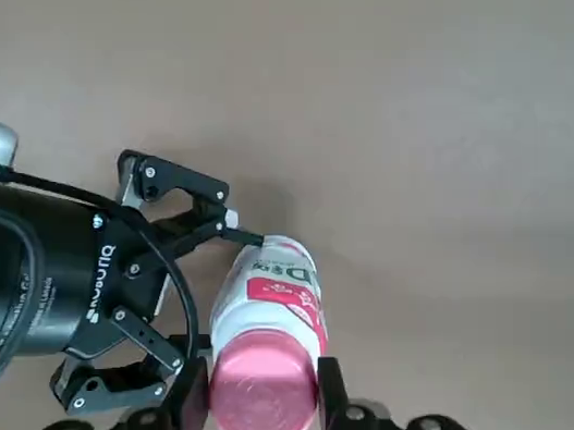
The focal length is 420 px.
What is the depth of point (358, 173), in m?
0.338
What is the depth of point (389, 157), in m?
0.336
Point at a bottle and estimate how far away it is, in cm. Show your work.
Position in the image: (268, 321)
Endpoints: (212, 342), (326, 342)
Apparent span = 326 − 212 = 114 px
True span ≈ 4.8 cm
Distance from the camera = focal length × true span ÷ apparent span = 420 × 4.8 ÷ 114 = 17.7 cm
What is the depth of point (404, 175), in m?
0.338
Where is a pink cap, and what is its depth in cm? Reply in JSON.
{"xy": [263, 379], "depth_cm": 14.3}
